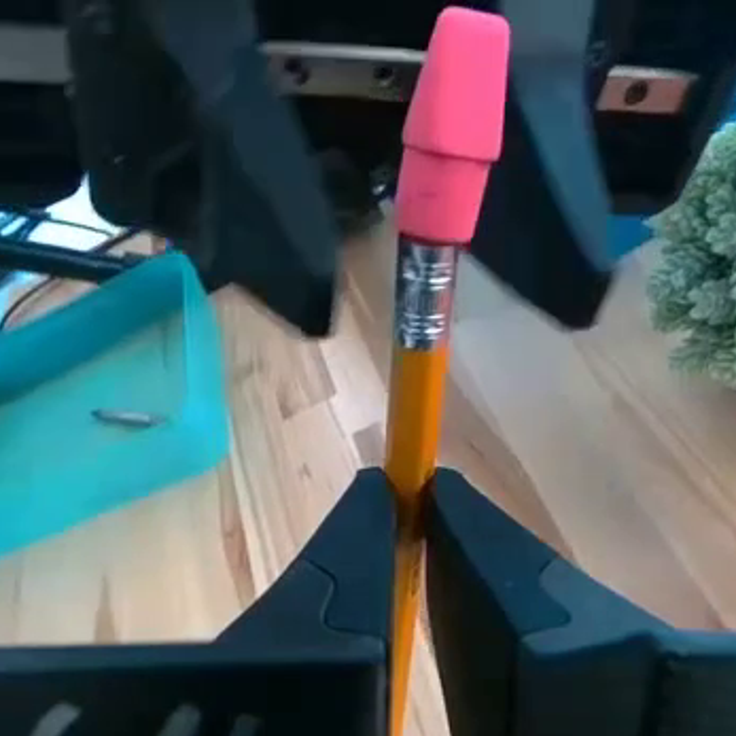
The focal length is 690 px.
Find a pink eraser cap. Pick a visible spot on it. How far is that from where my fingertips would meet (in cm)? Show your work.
Where the fingertips would meet: pixel (416, 502), depth ≈ 10.9 cm
Pink eraser cap: pixel (454, 117), depth ≈ 8.0 cm
Forward = object depth - fingertip depth = 8.0 - 10.9 = -2.9 cm
Right of the fingertips ≈ 0.2 cm
Down from the fingertips ≈ -4.9 cm
Distance = √(forward² + right² + down²) = √((-2.9)² + 0.2² + (-4.9)²) = 5.7 cm
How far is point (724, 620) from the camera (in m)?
0.311
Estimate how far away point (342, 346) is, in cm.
51.3
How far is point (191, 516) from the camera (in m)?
0.468
